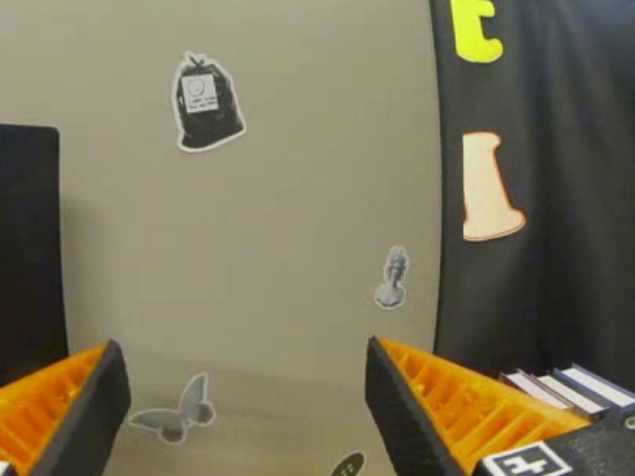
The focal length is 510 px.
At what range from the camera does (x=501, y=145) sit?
42.8 cm

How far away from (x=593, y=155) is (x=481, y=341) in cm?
20.5

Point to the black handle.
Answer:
(19,253)

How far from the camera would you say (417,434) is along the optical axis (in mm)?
104

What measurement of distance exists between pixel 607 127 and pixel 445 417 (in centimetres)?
39.2

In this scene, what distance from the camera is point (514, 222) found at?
416mm

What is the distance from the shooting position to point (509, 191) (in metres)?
0.421

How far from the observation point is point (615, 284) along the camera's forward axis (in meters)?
0.363

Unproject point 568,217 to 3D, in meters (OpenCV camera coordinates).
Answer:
(0.222, -0.008, 0.404)

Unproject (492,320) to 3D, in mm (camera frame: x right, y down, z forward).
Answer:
(148, 85, 404)

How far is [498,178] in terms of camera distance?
1.381 feet

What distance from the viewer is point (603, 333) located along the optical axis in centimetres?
36.5

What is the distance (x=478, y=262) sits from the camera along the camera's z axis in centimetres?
40.6
